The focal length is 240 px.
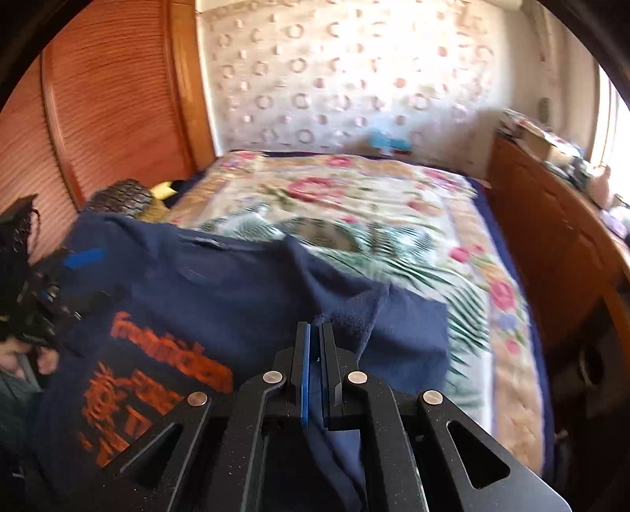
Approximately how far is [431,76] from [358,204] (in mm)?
1245

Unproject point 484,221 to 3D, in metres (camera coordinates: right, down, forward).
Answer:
(0.620, -0.174, 0.718)

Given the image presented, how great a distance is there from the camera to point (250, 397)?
2.46 inches

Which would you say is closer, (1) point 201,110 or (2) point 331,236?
(2) point 331,236

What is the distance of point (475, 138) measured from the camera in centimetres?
126.2

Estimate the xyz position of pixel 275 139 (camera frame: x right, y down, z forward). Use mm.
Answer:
(-298, -1017, 1719)

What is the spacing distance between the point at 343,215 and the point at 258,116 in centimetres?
142.5

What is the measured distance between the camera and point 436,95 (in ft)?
3.841

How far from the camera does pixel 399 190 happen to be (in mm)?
886

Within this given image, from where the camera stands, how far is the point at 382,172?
100.3cm

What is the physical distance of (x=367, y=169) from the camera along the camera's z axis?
102.9 cm

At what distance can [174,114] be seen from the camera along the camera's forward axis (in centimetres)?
89.5

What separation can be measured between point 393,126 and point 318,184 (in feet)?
3.242

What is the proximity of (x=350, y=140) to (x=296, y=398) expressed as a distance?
1.840 meters

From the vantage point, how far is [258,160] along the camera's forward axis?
1159 millimetres

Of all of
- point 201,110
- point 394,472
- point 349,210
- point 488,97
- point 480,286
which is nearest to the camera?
point 394,472

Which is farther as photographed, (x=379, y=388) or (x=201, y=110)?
(x=201, y=110)
